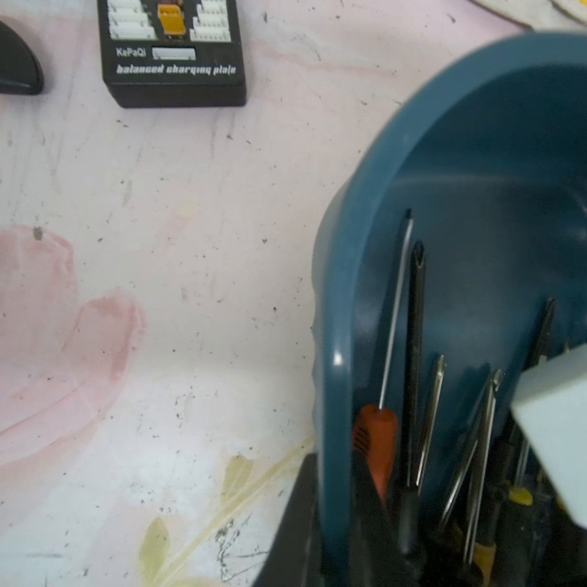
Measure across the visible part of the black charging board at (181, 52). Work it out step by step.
Actual size ≈ 6.9 cm
Opposite edges: (101, 54), (242, 52)
Apparent size = √((242 − 101)² + (54 − 52)²) = 141 px
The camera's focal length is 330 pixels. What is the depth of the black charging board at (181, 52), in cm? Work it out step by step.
Depth = focal length × actual size / apparent size = 330 × 6.9 / 141 = 16.1 cm
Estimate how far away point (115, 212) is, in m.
0.172
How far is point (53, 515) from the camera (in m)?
0.149
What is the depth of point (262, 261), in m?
0.182
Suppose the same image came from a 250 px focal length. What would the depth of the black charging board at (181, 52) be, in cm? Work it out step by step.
Depth = focal length × actual size / apparent size = 250 × 6.9 / 141 = 12.2 cm
